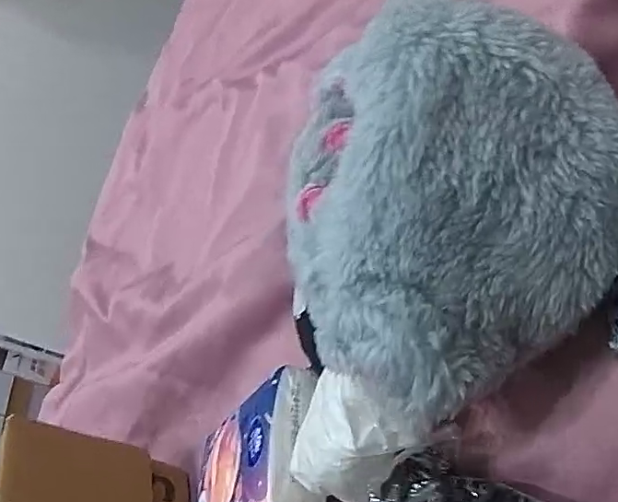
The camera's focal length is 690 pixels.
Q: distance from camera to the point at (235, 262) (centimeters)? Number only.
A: 31.9
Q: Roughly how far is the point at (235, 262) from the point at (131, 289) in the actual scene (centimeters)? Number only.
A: 17.2
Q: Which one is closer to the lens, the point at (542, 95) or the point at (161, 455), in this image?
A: point at (542, 95)
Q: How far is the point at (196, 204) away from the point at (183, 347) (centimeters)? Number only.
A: 10.4
